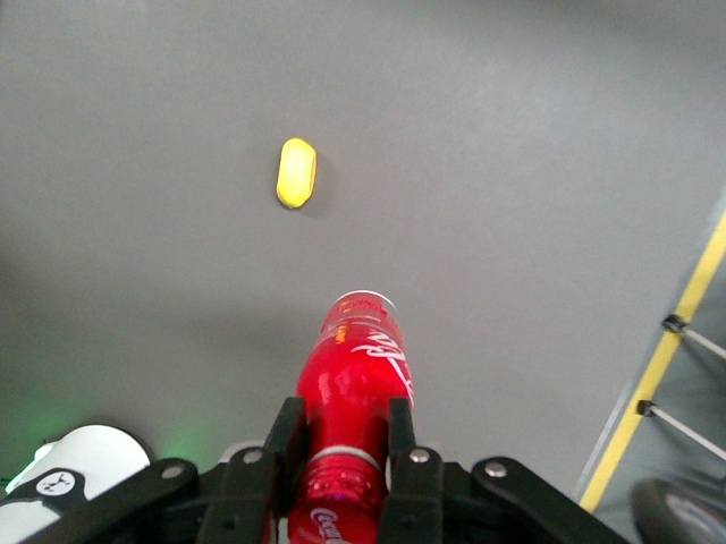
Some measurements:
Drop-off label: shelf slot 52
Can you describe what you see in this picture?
My black gripper is holding a red bottle with white lettering above a grey surface, with a small yellow object lying ahead and a yellow stripe off to the right.
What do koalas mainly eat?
Koalas mainly eat eucalyptus leaves.
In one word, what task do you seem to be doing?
Grasping
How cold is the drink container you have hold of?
I can't tell from a photo.
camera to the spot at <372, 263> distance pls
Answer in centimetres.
approximately 58.5 cm
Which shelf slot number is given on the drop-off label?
Slot 52.
